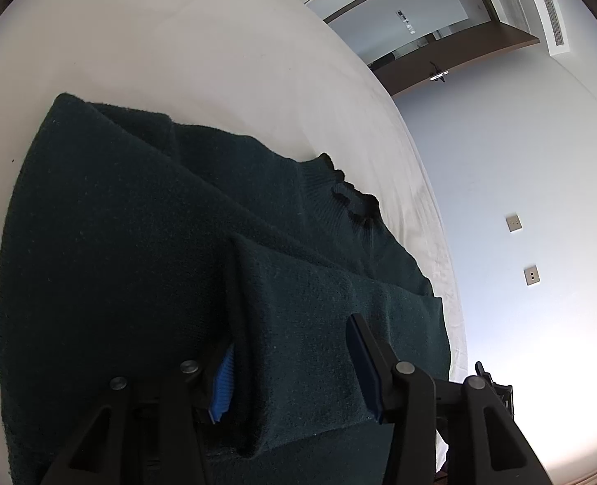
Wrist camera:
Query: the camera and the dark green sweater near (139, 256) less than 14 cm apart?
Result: Yes.
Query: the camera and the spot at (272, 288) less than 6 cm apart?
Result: No.
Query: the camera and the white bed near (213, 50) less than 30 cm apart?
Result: Yes.
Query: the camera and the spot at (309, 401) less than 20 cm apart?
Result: Yes.
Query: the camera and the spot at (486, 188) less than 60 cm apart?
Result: No.
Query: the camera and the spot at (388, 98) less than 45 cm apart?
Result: No.
